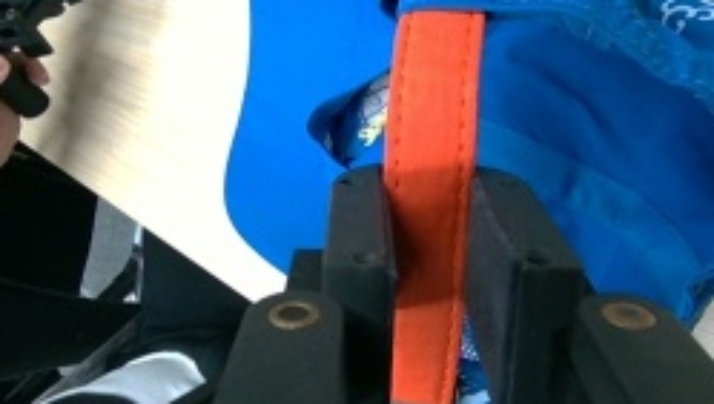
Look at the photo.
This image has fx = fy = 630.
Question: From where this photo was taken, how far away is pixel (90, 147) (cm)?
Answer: 44.2 centimeters.

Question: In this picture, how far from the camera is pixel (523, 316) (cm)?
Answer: 7.8 centimeters.

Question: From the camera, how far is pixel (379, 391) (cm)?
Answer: 8.2 centimeters.

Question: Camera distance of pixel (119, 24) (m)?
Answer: 0.413 meters.

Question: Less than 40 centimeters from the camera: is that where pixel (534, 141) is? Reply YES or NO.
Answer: YES.

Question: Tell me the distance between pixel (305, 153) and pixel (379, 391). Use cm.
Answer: 22.0 centimeters.

